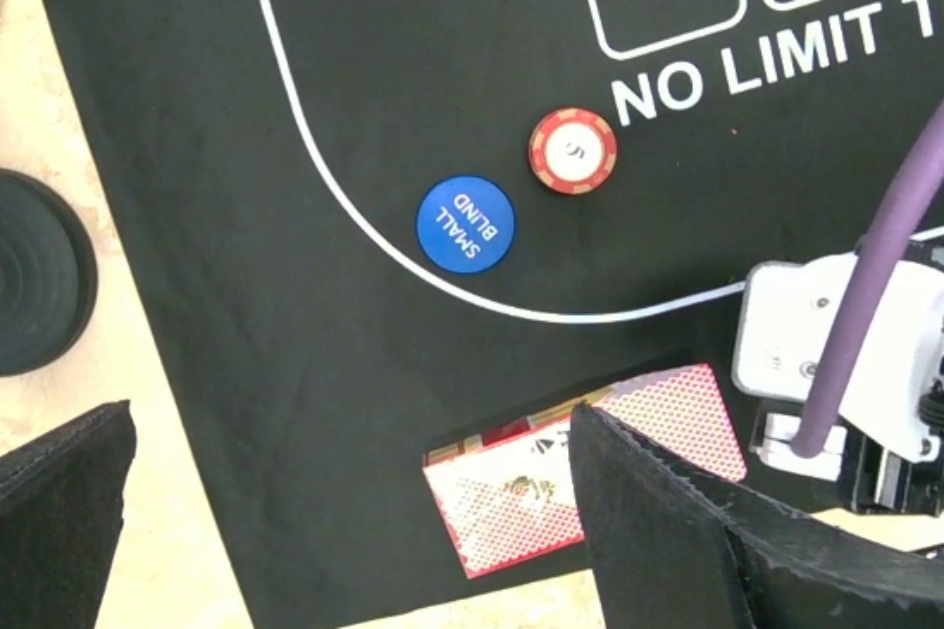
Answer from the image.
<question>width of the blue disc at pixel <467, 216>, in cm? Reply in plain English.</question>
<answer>The estimated width of the blue disc at pixel <467, 216> is 4.8 cm.</answer>
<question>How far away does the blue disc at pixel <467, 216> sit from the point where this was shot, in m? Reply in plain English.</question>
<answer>Looking through the camera, the blue disc at pixel <467, 216> is about 0.372 m away.</answer>
